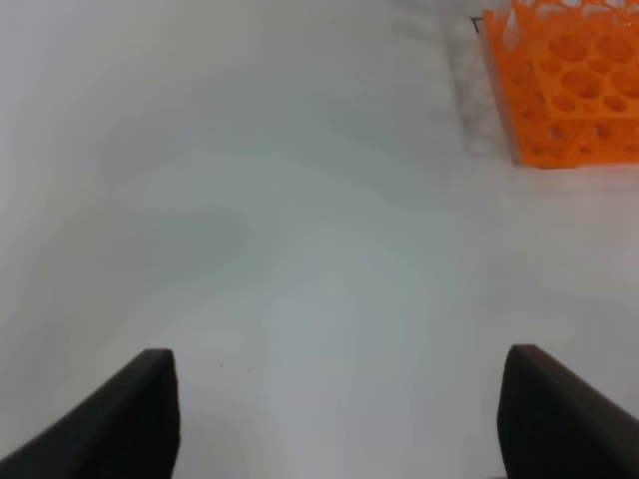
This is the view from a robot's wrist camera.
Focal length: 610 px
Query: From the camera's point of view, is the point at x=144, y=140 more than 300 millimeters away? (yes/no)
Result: yes
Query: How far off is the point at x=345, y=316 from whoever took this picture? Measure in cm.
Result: 38.2 centimeters
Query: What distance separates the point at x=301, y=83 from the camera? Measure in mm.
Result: 489 millimeters
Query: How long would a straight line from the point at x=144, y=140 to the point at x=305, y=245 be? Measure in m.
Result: 0.153 meters
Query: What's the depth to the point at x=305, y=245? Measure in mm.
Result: 410 millimeters
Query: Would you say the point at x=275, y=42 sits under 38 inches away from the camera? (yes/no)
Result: yes
